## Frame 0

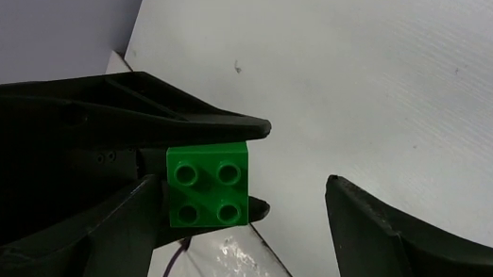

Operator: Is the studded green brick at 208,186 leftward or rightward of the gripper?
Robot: left
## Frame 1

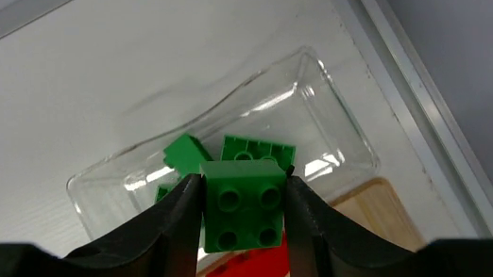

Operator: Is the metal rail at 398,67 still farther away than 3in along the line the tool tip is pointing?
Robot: yep
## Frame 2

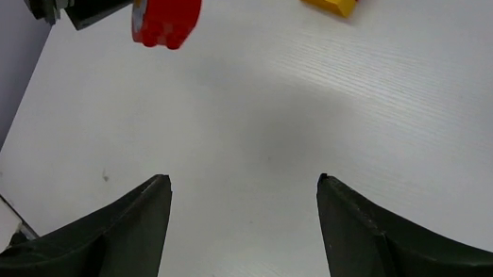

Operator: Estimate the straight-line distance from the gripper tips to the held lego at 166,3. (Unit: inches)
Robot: 5.3in
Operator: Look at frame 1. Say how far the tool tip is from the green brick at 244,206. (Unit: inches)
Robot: 0.7in
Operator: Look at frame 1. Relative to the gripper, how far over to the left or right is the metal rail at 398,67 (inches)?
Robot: right by 4.7in
